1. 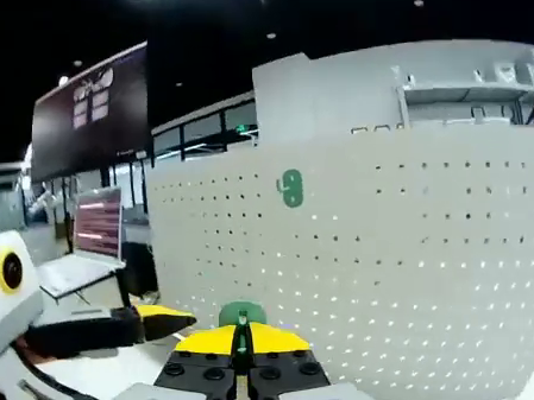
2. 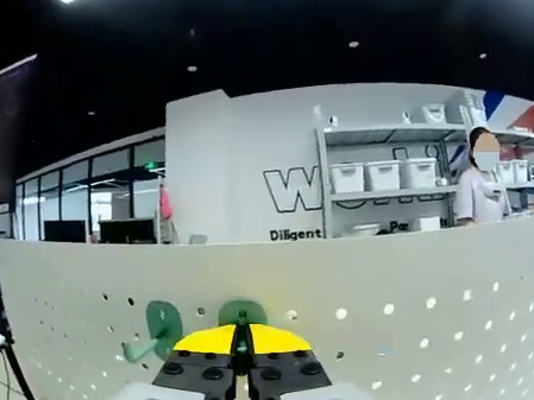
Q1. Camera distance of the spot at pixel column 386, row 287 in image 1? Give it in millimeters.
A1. 252

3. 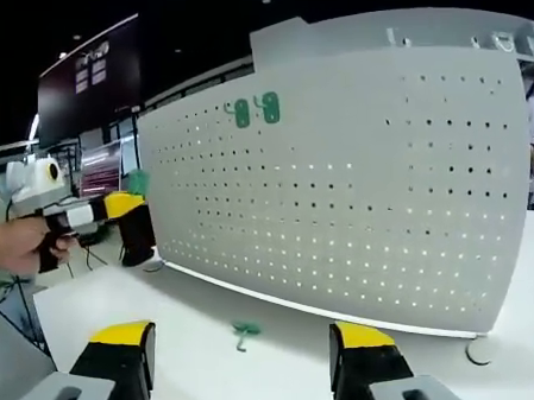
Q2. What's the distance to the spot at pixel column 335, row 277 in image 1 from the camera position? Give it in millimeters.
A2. 285

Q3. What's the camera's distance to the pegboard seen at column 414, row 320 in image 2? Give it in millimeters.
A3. 106

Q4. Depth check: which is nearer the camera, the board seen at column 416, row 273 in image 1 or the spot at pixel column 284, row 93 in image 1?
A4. board seen at column 416, row 273 in image 1

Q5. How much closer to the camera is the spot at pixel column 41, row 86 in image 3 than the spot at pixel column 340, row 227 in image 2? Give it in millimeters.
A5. 1748

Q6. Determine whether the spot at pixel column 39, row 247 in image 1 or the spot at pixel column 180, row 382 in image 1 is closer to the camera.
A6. spot at pixel column 180, row 382 in image 1

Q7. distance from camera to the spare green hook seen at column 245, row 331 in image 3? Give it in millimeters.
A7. 333

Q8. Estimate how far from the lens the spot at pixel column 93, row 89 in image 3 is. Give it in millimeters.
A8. 630

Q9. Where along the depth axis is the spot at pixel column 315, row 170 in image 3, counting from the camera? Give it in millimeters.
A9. 325

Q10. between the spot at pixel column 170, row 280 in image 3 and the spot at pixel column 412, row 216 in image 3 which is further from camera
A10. spot at pixel column 170, row 280 in image 3

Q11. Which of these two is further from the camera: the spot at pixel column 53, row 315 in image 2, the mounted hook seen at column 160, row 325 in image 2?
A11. spot at pixel column 53, row 315 in image 2

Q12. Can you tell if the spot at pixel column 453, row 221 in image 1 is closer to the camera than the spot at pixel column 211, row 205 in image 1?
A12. Yes

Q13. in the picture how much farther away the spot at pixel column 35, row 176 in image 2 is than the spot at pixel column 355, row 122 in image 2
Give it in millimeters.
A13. 1323

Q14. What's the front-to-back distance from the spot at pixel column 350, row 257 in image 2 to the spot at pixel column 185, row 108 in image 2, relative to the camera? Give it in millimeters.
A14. 2635

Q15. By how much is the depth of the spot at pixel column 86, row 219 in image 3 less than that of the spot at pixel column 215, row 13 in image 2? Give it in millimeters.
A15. 1390

